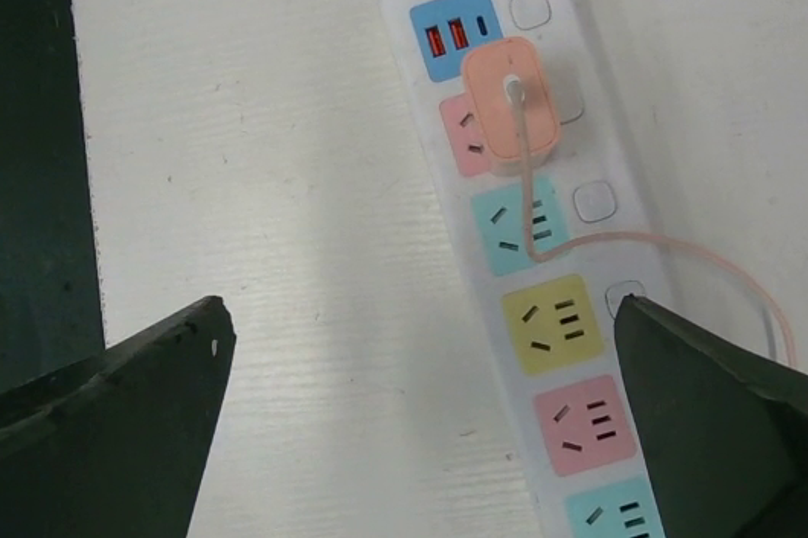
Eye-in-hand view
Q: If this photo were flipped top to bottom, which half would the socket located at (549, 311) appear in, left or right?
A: right
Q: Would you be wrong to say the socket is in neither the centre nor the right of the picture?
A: yes
